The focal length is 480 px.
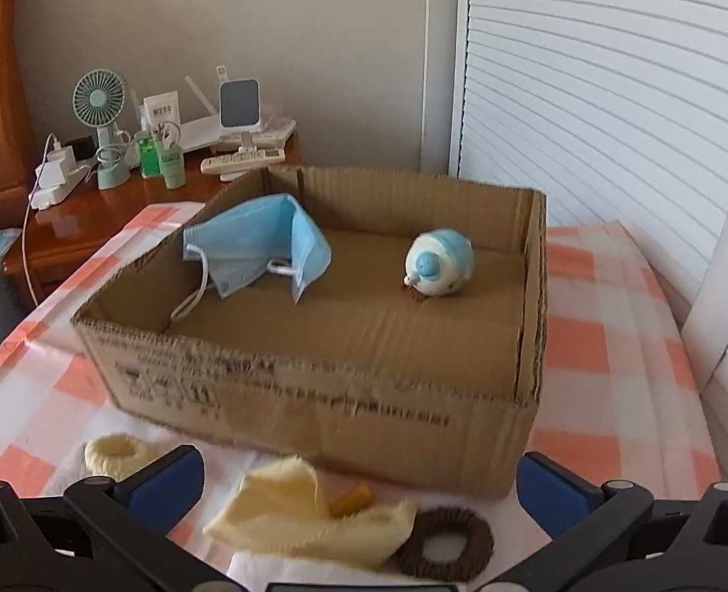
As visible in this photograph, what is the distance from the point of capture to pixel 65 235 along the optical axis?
641 mm

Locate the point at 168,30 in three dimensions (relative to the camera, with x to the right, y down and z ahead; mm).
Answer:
(-386, -541, 821)

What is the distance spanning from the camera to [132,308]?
0.298 metres

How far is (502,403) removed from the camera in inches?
7.46

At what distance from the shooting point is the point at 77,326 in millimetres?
245

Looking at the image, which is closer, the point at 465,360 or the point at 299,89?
the point at 465,360

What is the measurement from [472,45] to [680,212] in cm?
61.1

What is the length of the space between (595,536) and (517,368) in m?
0.231

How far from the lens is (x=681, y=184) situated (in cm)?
38.5

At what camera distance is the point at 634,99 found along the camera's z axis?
0.431 metres

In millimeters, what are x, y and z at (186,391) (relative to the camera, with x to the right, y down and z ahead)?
(-96, 50, 247)

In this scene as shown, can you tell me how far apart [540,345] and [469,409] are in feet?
0.174

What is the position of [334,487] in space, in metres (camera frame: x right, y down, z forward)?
(-0.016, 0.101, 0.245)

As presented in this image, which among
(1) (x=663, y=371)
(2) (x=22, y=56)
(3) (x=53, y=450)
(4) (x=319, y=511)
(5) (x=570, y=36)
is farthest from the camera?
(2) (x=22, y=56)

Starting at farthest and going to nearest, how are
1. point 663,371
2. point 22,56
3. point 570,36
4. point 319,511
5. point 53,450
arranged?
point 22,56, point 570,36, point 663,371, point 53,450, point 319,511

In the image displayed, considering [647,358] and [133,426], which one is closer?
[133,426]

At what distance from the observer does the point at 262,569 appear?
0.187 metres

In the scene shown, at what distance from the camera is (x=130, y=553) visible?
58mm

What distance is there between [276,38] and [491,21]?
419mm

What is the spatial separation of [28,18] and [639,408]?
3.882 ft

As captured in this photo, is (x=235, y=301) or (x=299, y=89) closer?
(x=235, y=301)

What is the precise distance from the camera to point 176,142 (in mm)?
699

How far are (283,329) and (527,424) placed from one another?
0.190 metres
